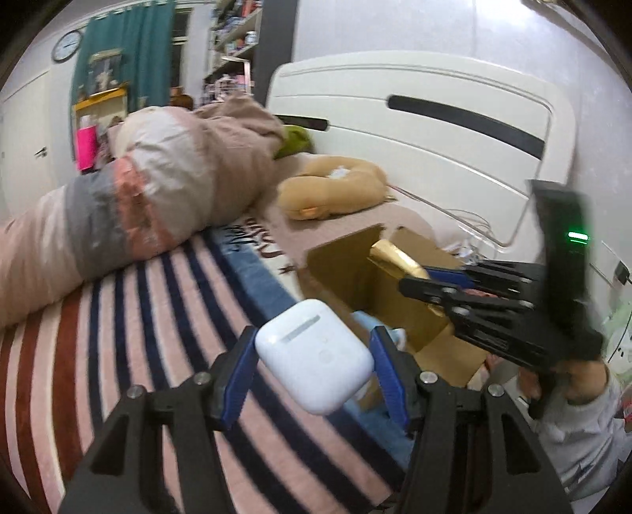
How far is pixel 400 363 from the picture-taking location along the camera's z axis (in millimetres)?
88

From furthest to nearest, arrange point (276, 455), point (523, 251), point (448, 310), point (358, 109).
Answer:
1. point (358, 109)
2. point (523, 251)
3. point (276, 455)
4. point (448, 310)

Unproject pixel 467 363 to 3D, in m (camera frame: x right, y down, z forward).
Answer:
(0.163, 0.102, 0.208)

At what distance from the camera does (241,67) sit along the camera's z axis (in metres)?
1.318

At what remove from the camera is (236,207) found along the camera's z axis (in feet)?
2.106

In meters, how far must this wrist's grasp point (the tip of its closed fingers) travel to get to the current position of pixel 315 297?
0.125

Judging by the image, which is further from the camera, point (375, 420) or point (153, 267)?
point (153, 267)

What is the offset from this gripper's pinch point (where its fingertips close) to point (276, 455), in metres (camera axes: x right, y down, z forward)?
(-0.047, 0.197, 0.099)

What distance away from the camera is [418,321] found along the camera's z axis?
1.121 ft

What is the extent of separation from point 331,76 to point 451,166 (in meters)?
0.661

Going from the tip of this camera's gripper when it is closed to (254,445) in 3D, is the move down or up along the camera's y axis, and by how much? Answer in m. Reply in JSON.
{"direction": "down", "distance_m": 0.189}

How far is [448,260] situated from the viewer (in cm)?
29.9

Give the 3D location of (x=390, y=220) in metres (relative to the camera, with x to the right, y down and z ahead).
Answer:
(0.166, -0.104, 0.512)

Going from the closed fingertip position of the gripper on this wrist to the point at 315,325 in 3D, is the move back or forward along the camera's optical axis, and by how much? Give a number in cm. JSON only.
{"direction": "back", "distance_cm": 2.0}

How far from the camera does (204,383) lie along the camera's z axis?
7.5cm

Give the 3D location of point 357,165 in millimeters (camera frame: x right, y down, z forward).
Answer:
(127, -305, 676)

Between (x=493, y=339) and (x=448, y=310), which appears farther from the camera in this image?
(x=448, y=310)

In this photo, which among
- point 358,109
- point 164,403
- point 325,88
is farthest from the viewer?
point 325,88

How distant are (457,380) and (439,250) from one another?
18.2 centimetres

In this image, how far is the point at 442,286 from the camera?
16.8 cm

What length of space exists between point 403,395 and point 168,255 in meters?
0.632

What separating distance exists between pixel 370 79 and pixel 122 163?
849 mm

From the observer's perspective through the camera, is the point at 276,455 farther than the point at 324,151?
No

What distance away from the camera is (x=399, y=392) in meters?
0.074

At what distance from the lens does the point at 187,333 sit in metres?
0.369

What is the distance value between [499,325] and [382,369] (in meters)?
0.095

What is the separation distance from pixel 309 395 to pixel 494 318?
12.6 cm
